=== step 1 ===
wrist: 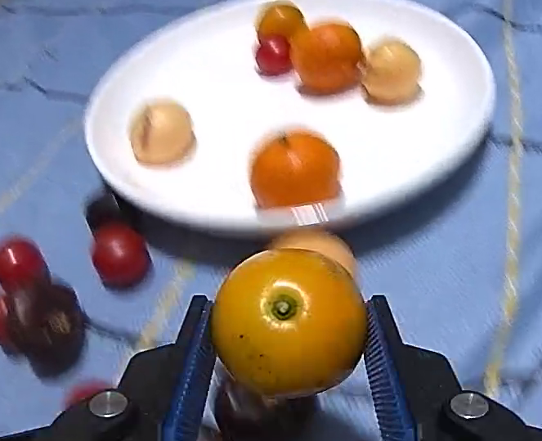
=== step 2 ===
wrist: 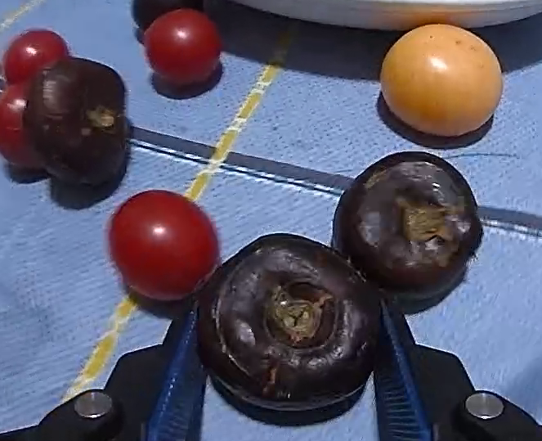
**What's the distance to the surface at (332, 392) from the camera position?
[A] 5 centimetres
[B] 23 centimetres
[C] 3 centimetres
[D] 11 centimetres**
D

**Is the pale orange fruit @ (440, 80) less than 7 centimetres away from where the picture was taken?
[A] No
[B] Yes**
A

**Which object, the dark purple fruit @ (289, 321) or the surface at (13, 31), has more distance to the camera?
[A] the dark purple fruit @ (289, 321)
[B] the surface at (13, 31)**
B

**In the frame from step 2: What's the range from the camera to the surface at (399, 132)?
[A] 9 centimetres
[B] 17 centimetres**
B

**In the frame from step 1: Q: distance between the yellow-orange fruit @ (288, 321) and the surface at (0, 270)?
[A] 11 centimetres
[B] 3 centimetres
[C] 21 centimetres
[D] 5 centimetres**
C

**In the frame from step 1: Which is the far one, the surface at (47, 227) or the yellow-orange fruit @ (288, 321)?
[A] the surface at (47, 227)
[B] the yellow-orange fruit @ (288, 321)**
A

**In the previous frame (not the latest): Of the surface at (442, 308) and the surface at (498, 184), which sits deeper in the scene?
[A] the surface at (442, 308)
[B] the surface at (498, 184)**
B

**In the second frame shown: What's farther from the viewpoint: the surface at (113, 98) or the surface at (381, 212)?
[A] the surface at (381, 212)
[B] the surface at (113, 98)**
B

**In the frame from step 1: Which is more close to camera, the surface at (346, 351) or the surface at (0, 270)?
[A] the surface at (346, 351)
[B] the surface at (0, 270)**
A

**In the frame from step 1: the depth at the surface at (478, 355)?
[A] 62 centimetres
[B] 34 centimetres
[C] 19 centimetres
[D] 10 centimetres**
C

